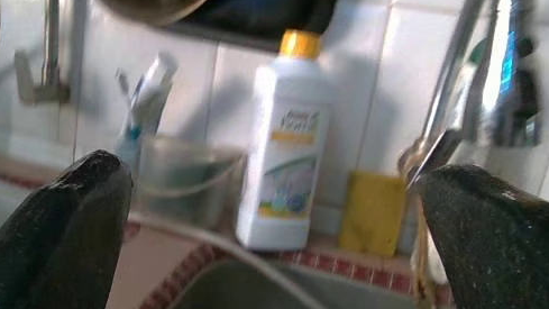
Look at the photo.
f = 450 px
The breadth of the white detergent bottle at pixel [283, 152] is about 7.4 centimetres.
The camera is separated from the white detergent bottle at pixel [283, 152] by 44.6 centimetres.
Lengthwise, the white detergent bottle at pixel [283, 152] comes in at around 22.1 centimetres.
